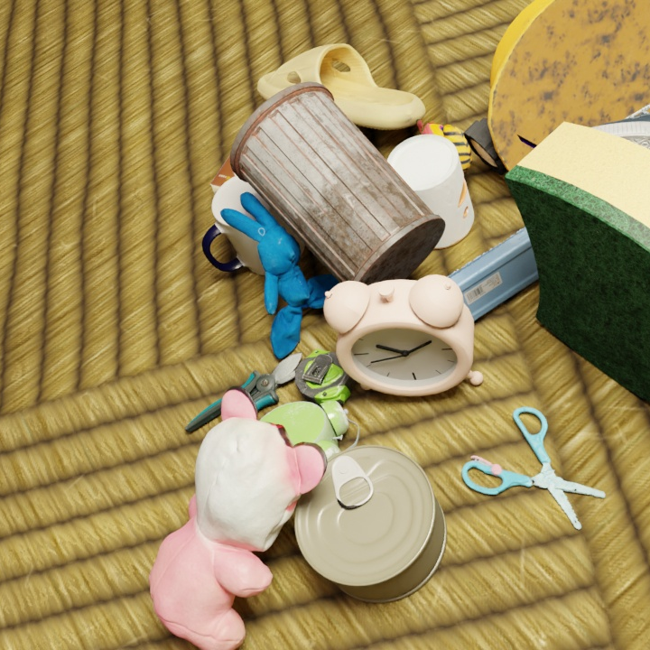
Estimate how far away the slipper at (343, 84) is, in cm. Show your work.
Opposite edges: (264, 75), (420, 119)
Real size across the line of sight ≈ 20.5 cm
Size in the image = √((420 - 264)² + (119 - 75)²) = 162 px
Focal length ≈ 830 px
Depth = focal length · real size / size in the image = 830 · 20.5 / 162 = 105.0 cm
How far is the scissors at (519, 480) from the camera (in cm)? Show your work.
Opposite edges: (514, 410), (605, 496)
Real size across the line of sight ≈ 11.9 cm
Size in the image = √((605 - 514)² + (496 - 410)²) = 125 px
Depth = focal length · real size / size in the image = 830 · 11.9 / 125 = 79.0 cm
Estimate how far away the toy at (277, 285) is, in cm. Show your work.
Opposite edges: (242, 193), (298, 342)
Real size across the line of sight ≈ 17.1 cm
Size in the image = √((298 - 242)² + (342 - 193)²) = 159 px
Depth = focal length · real size / size in the image = 830 · 17.1 / 159 = 89.3 cm
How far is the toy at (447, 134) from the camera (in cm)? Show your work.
Opposite edges: (417, 121), (470, 164)
Real size across the line of sight ≈ 8.0 cm
Size in the image = √((470 - 417)² + (164 - 121)²) = 68 px
Depth = focal length · real size / size in the image = 830 · 8.0 / 68 = 97.6 cm
